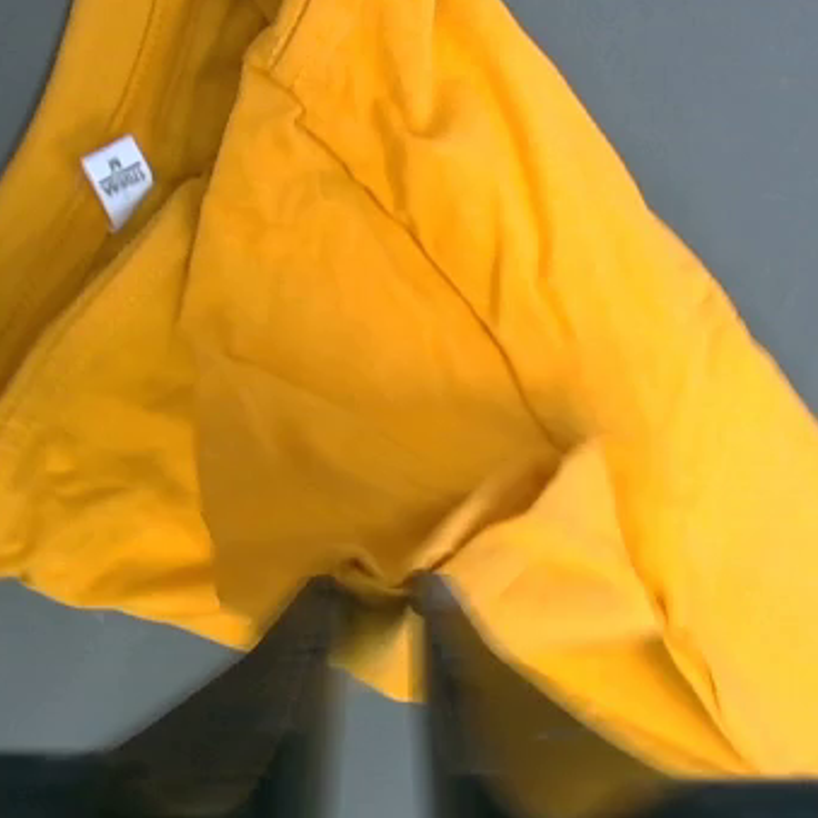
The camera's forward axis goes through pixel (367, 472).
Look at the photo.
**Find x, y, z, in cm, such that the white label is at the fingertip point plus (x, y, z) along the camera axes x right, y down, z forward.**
(-5.7, -8.7, 6.3)

